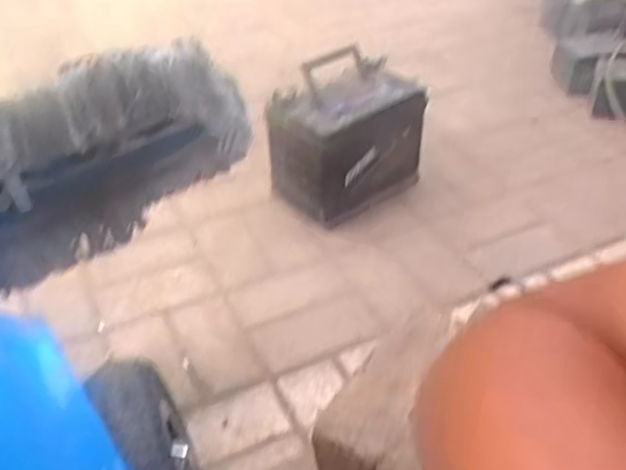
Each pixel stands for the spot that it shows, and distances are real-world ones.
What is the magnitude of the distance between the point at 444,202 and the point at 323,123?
0.300 meters

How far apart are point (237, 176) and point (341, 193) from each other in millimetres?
240

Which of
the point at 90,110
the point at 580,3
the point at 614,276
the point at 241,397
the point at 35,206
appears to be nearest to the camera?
the point at 614,276

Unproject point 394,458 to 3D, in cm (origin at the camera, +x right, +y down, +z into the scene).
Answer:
(8.6, 23.6, 71.7)

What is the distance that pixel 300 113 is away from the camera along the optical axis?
116.1cm

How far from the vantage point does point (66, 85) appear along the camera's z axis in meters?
0.668

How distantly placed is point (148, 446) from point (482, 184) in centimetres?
87.0

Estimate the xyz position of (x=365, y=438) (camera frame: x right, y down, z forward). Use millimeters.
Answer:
(58, 224, 747)

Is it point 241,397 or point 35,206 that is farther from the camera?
point 241,397

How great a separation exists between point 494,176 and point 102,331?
0.749 meters

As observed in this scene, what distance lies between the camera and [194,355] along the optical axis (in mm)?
1042

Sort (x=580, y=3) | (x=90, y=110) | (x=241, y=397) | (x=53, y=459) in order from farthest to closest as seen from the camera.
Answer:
(x=580, y=3)
(x=241, y=397)
(x=90, y=110)
(x=53, y=459)

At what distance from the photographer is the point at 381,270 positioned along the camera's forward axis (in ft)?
3.686

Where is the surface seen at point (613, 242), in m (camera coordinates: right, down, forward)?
(0.517, 0.013, 1.171)

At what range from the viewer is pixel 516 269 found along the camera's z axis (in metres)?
1.112

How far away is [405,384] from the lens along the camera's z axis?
79.2cm

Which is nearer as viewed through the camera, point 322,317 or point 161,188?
point 161,188

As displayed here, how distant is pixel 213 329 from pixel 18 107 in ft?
1.642

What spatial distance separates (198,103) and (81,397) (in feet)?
1.058

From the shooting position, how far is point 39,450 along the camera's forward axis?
0.514m

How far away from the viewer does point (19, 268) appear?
831 mm

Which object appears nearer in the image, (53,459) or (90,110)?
(53,459)

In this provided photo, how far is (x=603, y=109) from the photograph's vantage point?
4.632ft
